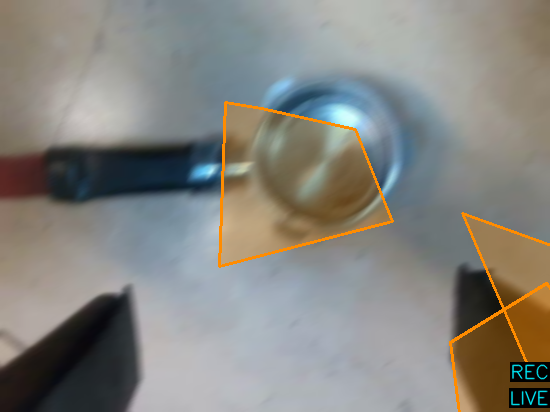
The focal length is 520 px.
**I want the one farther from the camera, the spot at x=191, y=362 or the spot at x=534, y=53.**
spot at x=191, y=362

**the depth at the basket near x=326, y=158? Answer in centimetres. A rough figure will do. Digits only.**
24

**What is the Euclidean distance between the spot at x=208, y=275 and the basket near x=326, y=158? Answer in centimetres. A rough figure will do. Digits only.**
8

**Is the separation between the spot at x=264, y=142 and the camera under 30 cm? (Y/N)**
Y

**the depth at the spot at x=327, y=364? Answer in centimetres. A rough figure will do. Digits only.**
25

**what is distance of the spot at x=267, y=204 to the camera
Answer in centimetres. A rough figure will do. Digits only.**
24

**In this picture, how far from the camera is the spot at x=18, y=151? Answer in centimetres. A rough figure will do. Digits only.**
27

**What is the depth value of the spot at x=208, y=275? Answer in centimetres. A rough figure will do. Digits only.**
26

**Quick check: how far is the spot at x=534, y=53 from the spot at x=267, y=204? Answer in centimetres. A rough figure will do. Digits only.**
13

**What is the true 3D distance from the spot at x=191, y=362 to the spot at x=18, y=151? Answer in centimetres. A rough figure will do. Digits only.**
14

